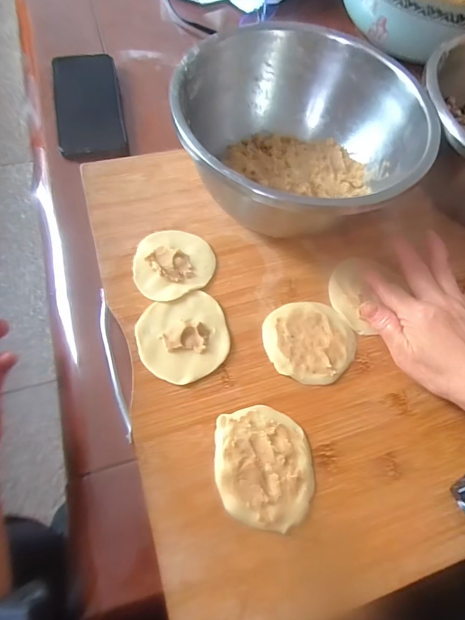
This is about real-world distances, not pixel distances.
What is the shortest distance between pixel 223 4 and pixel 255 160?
366mm

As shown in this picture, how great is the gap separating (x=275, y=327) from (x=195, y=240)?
0.119 metres

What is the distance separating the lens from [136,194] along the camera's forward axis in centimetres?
39.8

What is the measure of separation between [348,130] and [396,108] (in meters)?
0.058

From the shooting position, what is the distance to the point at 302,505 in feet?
0.934

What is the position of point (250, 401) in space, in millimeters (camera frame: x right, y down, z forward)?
(15, 76, 317)

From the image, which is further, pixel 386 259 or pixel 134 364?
pixel 386 259

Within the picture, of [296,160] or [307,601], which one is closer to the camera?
[307,601]

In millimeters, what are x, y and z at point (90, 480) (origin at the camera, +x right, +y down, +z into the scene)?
(-114, 136, 305)

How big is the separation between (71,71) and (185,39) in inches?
6.91

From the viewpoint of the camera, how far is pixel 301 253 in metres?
0.386

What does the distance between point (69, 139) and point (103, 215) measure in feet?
0.424

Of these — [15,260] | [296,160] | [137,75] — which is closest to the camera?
[296,160]

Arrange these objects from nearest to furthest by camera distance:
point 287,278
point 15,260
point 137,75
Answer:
point 287,278 < point 137,75 < point 15,260

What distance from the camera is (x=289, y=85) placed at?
16.52 inches

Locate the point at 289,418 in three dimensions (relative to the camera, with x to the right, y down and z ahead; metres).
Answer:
(0.046, 0.089, 0.311)

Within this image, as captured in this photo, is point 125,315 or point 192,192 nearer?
point 125,315

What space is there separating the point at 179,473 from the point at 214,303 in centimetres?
14.6

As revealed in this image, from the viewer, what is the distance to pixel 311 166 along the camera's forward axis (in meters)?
0.419

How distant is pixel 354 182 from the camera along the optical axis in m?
0.417

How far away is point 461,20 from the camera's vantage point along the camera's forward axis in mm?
474

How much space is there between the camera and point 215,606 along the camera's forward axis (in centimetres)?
25.6

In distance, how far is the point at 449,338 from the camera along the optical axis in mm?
303
